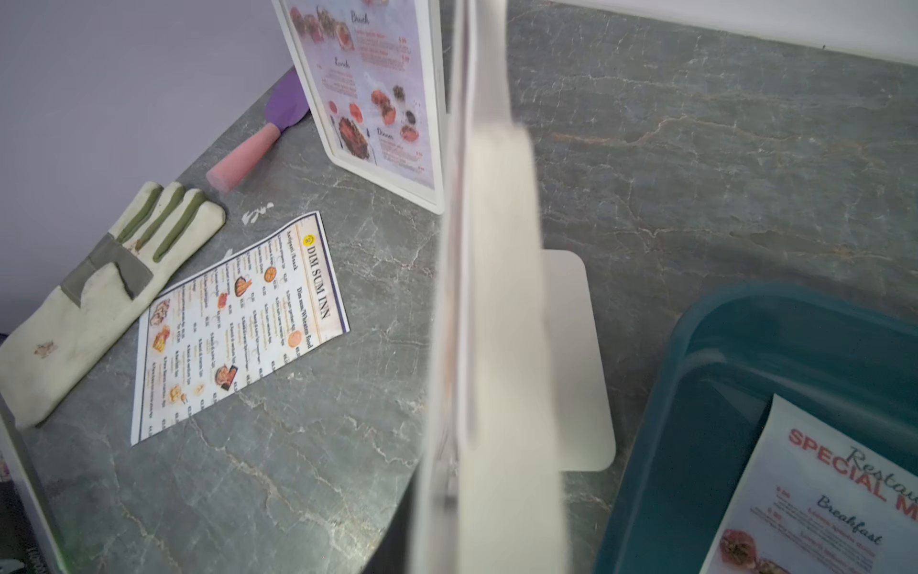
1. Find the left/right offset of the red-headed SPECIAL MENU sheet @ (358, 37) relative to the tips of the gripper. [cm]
left by 7.6 cm
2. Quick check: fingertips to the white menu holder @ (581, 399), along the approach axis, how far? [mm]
101 mm
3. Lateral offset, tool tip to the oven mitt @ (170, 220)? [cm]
left by 33.1 cm
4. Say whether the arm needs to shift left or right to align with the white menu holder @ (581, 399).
right
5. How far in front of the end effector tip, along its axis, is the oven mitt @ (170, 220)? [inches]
11.2 in
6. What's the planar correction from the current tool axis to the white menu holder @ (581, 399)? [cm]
right by 8.1 cm, then down by 8.0 cm
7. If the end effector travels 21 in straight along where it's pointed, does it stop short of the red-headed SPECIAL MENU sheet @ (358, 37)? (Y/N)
N
